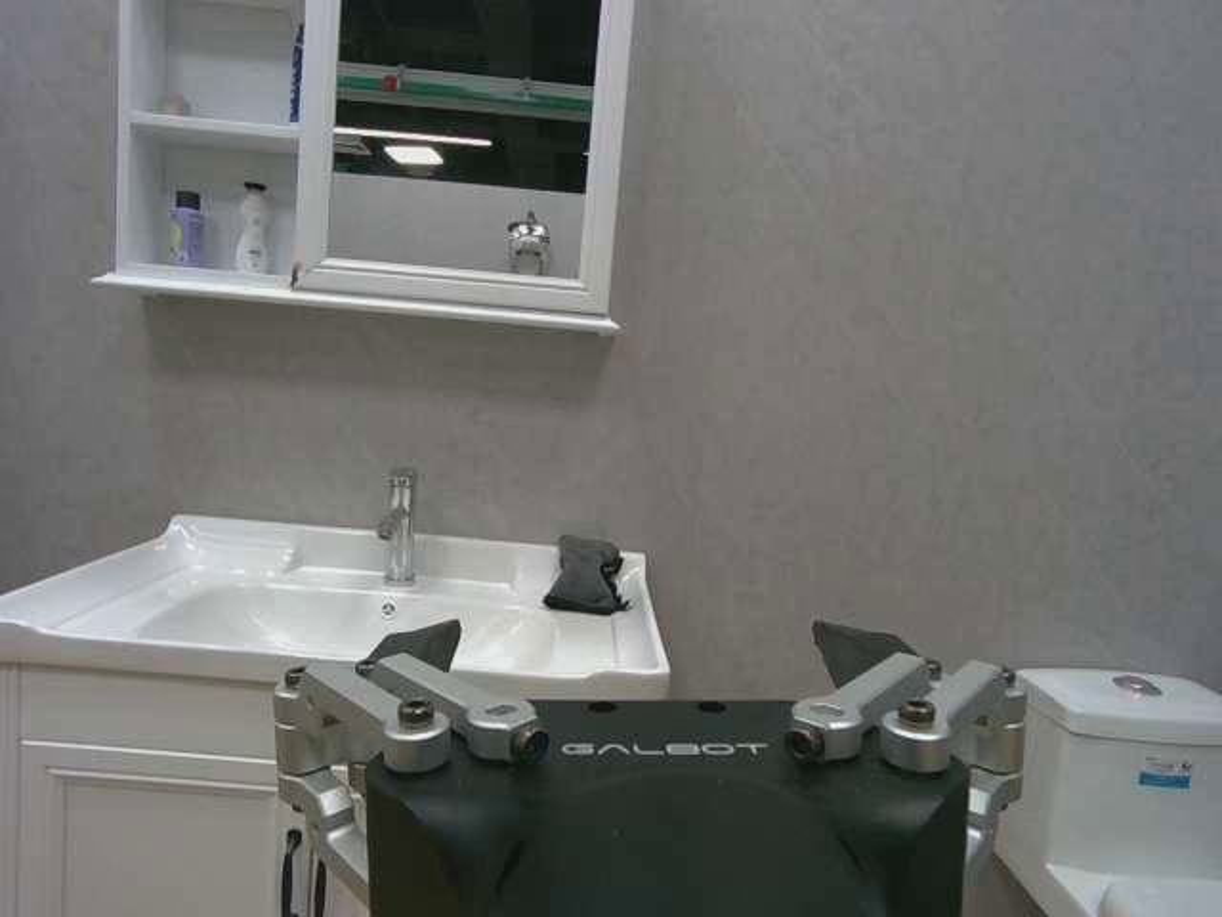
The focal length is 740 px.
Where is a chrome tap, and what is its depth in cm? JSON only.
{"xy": [396, 533], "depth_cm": 118.4}
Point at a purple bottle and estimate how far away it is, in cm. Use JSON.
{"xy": [184, 218], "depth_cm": 113.6}
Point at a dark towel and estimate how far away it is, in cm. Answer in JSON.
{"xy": [583, 587], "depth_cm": 114.4}
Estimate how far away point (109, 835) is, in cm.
84.5
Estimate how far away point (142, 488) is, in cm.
124.7
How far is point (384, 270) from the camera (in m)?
1.099
